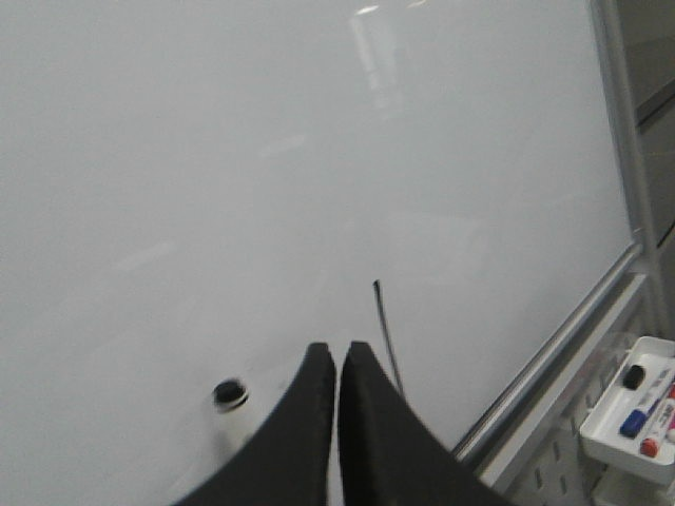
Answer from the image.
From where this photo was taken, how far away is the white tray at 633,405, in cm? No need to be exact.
The white tray at 633,405 sits about 56 cm away.
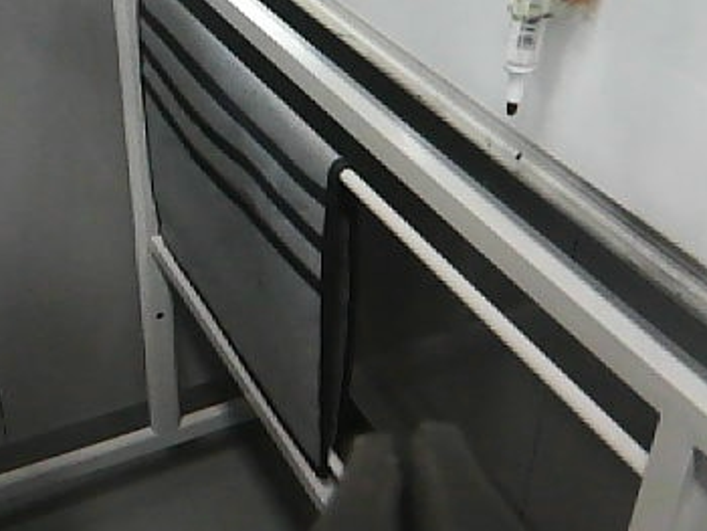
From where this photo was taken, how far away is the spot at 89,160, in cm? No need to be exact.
The spot at 89,160 sits about 113 cm away.
